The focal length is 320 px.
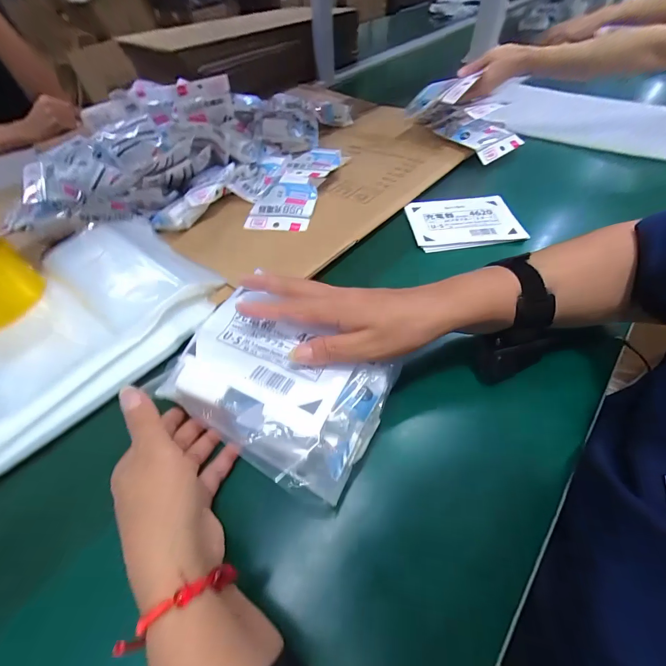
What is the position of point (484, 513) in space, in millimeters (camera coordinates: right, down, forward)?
(122, 144, 257)

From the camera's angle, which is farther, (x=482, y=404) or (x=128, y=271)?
(x=128, y=271)

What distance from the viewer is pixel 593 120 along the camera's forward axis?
0.641 metres

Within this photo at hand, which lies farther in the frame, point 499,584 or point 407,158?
point 407,158

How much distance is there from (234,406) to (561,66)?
74.1cm

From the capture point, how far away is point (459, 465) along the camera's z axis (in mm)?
281

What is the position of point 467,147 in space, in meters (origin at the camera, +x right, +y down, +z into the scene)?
(0.236, -0.326, 0.566)

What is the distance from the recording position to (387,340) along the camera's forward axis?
0.771 feet

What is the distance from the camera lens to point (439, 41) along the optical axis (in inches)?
46.96

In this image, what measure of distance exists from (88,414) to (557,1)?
2197mm

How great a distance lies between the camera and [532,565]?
23.0 centimetres

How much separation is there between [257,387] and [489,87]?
0.647 m

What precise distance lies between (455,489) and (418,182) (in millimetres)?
455

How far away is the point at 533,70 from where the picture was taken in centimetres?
55.5

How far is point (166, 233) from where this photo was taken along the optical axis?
482 mm

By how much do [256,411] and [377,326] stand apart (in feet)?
0.369

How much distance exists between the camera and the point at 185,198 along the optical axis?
47.6cm

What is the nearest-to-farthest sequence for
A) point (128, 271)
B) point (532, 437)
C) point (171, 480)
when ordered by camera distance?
point (171, 480) < point (532, 437) < point (128, 271)

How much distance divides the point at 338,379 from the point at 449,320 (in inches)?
3.82

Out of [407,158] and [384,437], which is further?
[407,158]

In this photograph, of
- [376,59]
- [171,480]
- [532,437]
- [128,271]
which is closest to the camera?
[171,480]

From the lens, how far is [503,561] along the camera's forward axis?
0.236 meters

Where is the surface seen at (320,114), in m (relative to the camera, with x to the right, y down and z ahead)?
(-0.028, -0.485, 0.713)
